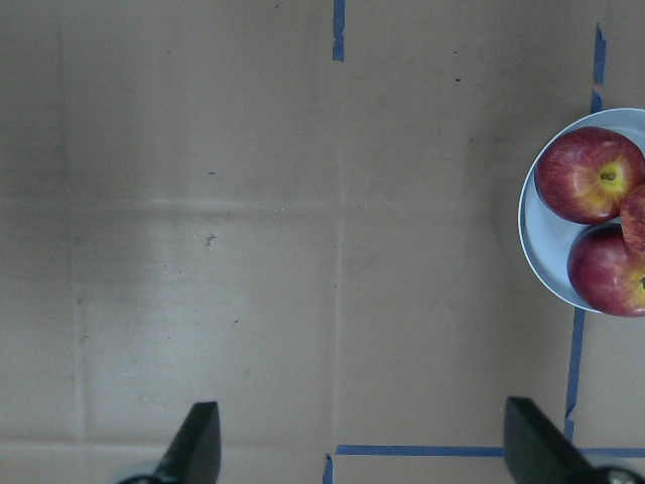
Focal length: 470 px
Pixel (599, 112) sits 40.5 centimetres from the camera.
Judging by eye, pixel (343, 116) is 42.4 centimetres from the camera.
The camera's distance to pixel (226, 284) comes out to 44.2 centimetres.
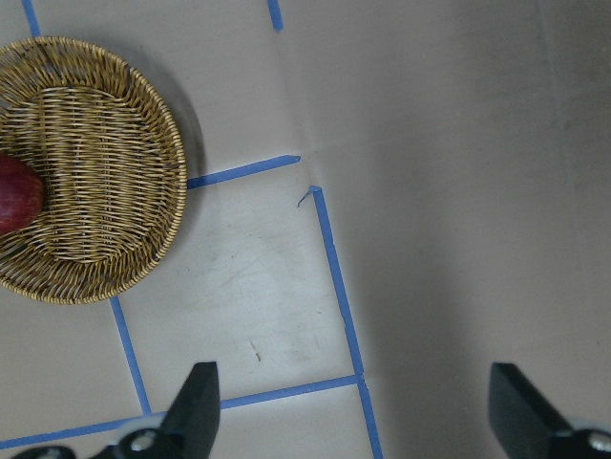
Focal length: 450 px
Pixel (7, 120) sits 43.2 centimetres from the camera.
Judging by eye, pixel (594, 305) is 43.6 centimetres from the camera.
The camera's distance to pixel (285, 240) comes out to 44.5 centimetres.
